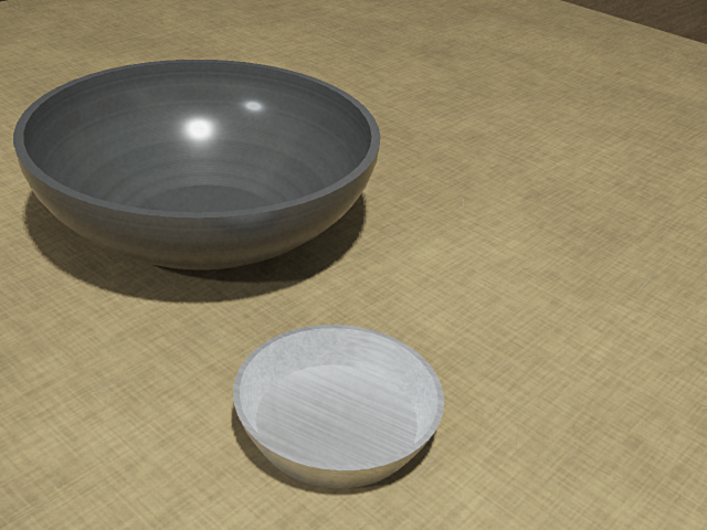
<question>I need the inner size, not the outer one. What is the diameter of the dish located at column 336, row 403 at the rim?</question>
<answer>6.6 centimeters</answer>
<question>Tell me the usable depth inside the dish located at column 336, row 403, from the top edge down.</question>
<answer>1.3 centimeters</answer>
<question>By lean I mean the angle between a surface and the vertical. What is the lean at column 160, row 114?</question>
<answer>37°</answer>
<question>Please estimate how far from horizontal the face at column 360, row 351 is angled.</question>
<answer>66°</answer>
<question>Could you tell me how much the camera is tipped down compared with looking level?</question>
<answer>34°</answer>
